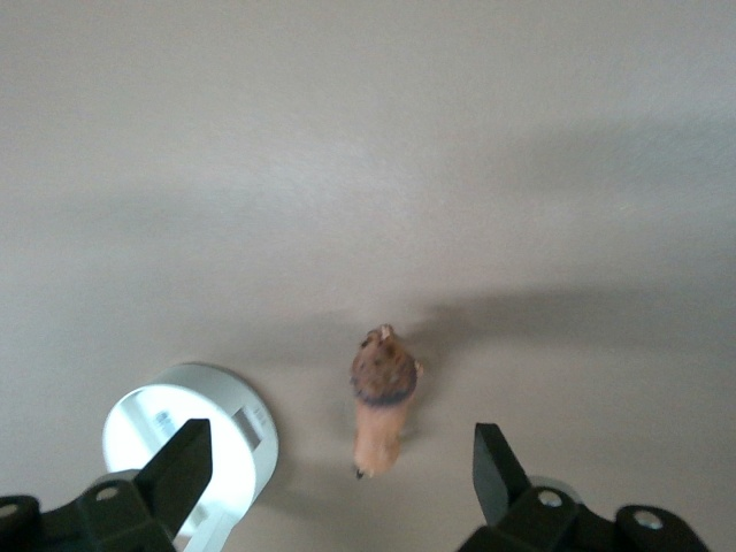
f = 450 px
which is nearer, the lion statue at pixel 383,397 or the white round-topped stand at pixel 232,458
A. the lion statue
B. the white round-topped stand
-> A
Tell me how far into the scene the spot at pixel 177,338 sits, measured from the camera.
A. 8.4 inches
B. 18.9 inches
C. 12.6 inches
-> C
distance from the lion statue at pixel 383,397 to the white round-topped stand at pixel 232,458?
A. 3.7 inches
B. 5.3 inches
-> B
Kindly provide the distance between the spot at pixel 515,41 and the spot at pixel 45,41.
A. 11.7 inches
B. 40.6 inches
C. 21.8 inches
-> A
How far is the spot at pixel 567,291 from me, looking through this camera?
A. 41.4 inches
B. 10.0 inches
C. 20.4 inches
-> B
